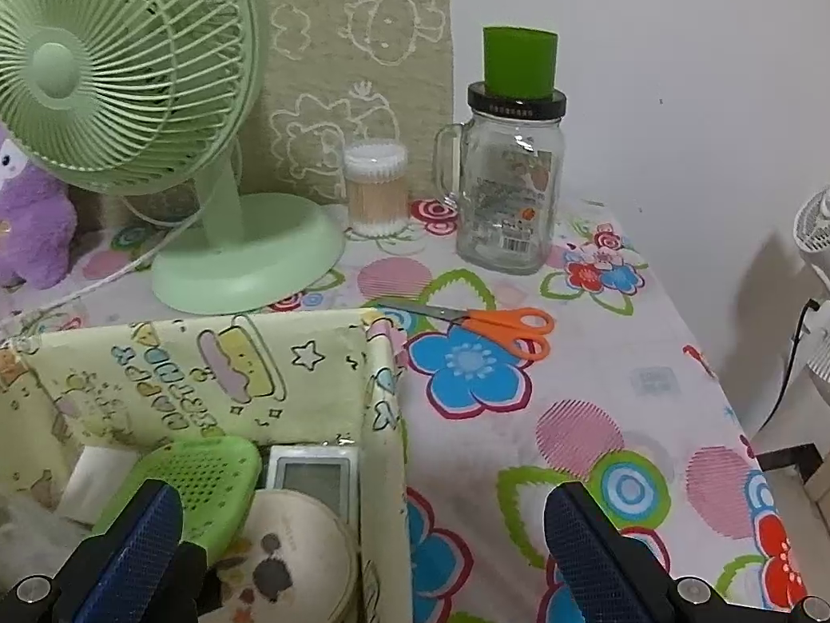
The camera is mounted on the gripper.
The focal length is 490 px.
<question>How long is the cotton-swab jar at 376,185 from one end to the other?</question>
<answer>Around 8cm.</answer>
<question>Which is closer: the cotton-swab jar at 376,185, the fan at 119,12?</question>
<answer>The fan.</answer>
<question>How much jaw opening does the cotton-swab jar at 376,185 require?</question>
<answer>Around 5cm.</answer>
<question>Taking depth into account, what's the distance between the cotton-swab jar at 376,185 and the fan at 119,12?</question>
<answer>Around 26cm.</answer>
